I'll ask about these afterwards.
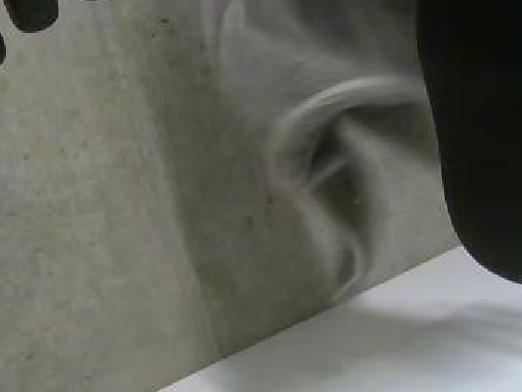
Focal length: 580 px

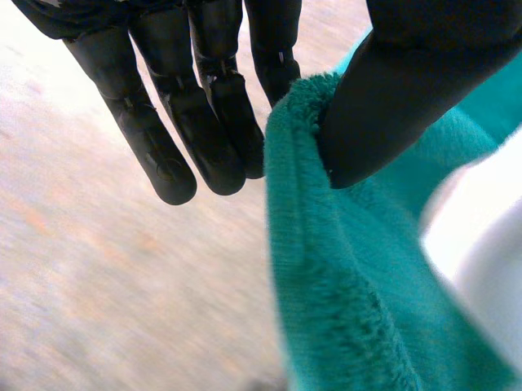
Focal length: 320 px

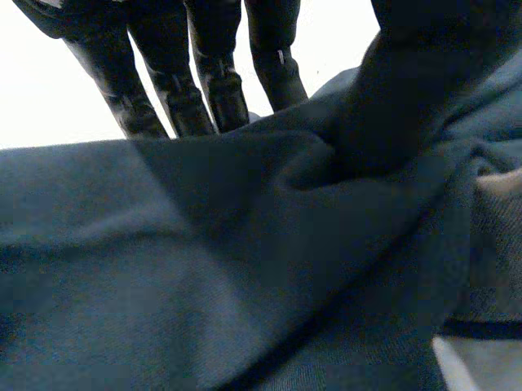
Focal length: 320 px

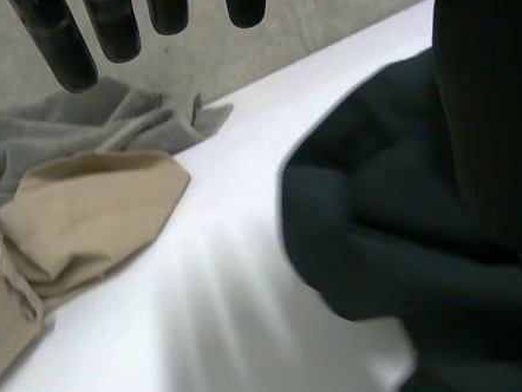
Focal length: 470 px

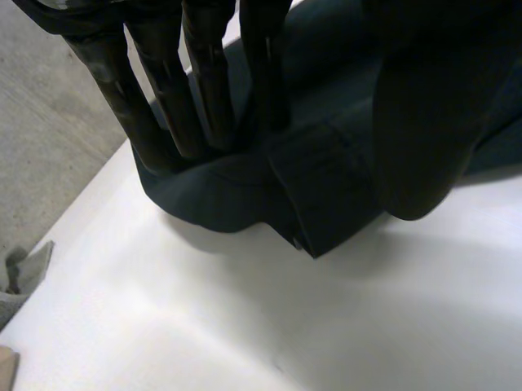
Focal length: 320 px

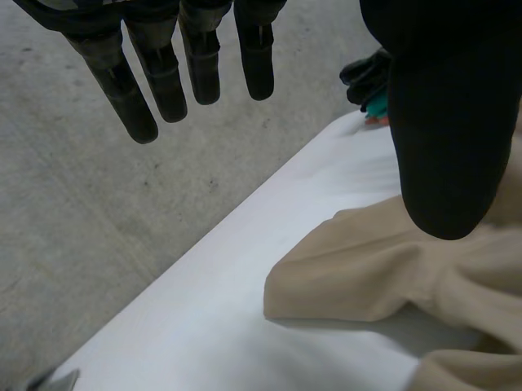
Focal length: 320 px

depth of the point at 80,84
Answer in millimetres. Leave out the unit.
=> 538
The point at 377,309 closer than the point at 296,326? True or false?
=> true
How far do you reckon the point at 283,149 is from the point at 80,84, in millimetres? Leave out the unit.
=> 449
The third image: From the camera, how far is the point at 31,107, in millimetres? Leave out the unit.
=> 409
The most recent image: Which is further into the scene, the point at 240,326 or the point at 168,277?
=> point at 168,277
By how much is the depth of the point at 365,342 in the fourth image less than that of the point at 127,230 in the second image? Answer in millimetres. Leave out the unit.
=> 356
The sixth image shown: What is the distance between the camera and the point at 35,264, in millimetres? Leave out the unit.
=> 487
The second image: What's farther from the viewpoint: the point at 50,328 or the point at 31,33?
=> point at 31,33
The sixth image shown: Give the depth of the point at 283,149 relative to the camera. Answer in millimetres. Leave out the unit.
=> 795
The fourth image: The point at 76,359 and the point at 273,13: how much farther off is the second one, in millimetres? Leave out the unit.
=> 401
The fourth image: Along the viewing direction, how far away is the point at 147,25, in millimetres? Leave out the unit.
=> 652
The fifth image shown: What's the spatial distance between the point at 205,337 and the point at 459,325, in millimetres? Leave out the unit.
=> 116
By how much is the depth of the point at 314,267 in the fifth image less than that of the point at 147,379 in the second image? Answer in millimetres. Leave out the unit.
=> 382
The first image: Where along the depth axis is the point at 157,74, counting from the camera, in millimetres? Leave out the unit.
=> 707
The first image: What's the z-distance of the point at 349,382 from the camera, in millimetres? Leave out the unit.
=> 573
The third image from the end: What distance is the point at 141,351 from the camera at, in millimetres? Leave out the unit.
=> 276
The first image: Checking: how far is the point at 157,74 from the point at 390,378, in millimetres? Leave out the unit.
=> 430
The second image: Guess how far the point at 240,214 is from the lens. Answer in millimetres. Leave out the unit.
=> 604
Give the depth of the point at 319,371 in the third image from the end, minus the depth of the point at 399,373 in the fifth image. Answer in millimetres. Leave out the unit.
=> 109
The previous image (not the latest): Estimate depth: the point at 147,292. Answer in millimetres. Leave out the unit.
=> 222
